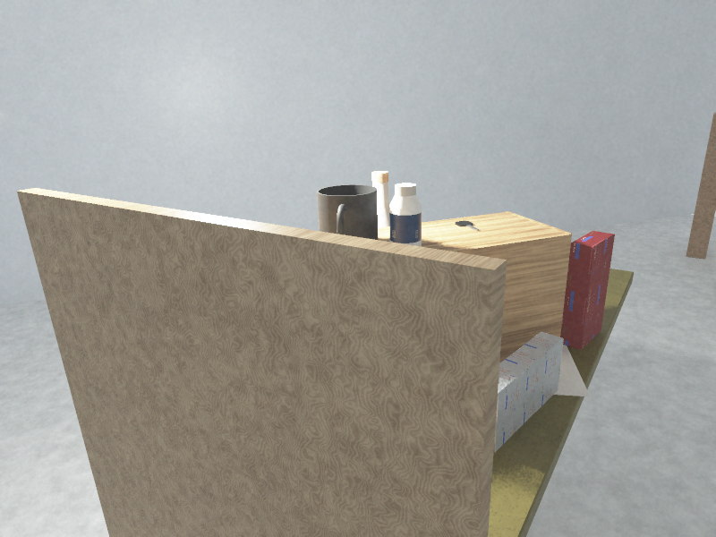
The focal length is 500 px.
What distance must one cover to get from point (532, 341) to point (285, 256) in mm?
490

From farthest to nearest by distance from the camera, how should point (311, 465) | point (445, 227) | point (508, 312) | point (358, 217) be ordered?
1. point (445, 227)
2. point (508, 312)
3. point (358, 217)
4. point (311, 465)

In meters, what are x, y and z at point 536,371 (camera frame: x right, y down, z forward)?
(0.244, 0.141, 0.680)

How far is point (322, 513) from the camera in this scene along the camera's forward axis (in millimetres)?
428

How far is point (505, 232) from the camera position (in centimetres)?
78.3

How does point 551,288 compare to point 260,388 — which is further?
point 551,288

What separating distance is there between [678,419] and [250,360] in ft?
6.261

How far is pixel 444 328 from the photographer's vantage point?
0.988ft

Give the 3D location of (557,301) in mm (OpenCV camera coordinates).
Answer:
(317, 52, 791)

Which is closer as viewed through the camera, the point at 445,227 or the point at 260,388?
the point at 260,388

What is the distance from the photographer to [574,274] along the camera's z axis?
0.843 metres

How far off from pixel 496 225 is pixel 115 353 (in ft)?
1.943

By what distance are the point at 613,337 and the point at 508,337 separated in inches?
74.23

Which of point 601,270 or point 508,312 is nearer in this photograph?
point 508,312

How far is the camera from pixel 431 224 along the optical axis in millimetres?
846

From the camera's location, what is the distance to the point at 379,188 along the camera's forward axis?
2.980 ft

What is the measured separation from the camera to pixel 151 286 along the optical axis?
1.555 ft

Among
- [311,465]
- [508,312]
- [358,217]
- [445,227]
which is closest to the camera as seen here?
[311,465]

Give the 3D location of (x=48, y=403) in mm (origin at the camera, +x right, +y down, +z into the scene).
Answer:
(-1262, 550, 2029)

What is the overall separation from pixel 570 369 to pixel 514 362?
20.4 centimetres

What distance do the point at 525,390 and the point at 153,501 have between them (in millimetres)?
499

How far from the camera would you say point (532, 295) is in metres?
0.771

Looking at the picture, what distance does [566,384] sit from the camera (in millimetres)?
774
